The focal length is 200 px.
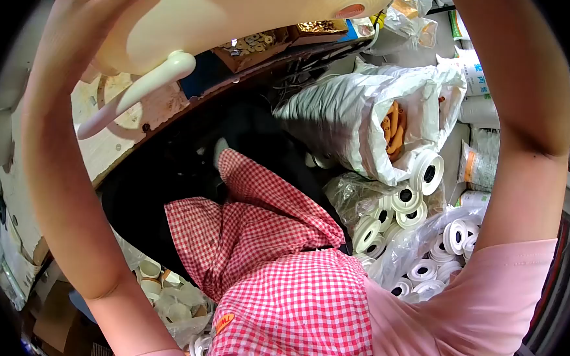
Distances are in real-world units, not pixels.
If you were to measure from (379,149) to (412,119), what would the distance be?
30.3 centimetres

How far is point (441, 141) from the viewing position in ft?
2.240

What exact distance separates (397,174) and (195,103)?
60.9 centimetres

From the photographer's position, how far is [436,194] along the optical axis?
0.790m

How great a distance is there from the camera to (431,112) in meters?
0.522

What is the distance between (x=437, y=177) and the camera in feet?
2.089

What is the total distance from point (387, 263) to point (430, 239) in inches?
13.78

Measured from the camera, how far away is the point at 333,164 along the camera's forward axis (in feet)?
3.606

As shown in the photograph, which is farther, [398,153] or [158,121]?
[398,153]

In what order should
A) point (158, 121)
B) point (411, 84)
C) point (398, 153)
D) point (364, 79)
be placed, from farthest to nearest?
point (398, 153) → point (364, 79) → point (411, 84) → point (158, 121)

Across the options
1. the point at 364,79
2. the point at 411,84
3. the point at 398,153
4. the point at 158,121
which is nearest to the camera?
the point at 158,121

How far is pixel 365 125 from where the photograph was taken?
1.720 feet

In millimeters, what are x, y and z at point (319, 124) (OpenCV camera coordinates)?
(127, -196, 711)

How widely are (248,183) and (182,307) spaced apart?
2.295 feet

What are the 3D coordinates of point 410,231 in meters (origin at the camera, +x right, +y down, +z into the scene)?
(0.604, 0.252, 0.798)

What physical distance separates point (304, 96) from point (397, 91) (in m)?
0.447

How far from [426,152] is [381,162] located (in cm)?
24.0

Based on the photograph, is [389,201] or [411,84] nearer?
[411,84]

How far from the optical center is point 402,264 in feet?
2.468

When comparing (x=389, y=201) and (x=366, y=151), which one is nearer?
(x=366, y=151)

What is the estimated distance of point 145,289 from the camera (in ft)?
2.235

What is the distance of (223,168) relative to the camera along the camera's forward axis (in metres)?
0.467

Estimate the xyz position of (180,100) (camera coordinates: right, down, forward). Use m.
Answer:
(-0.169, -0.128, 0.276)
